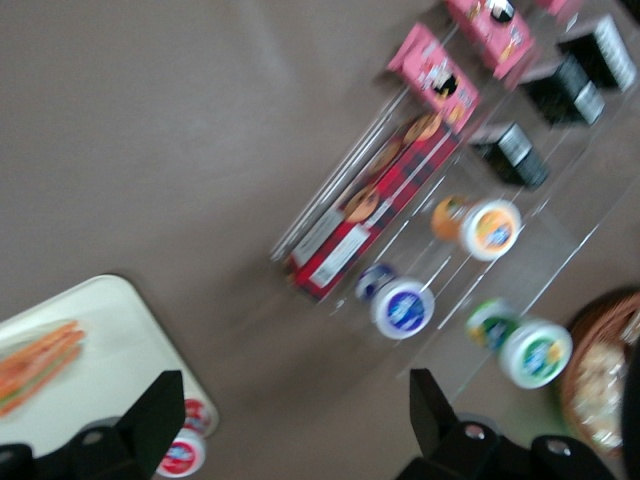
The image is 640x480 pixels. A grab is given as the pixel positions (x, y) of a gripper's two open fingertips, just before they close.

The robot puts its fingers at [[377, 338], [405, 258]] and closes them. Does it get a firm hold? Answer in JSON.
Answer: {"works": true}

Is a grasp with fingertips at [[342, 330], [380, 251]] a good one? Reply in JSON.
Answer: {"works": false, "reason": "slips"}

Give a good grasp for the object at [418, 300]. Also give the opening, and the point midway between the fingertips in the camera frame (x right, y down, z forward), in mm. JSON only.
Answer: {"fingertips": [[366, 327], [420, 272]], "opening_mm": 80, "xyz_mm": [72, 61, 398]}

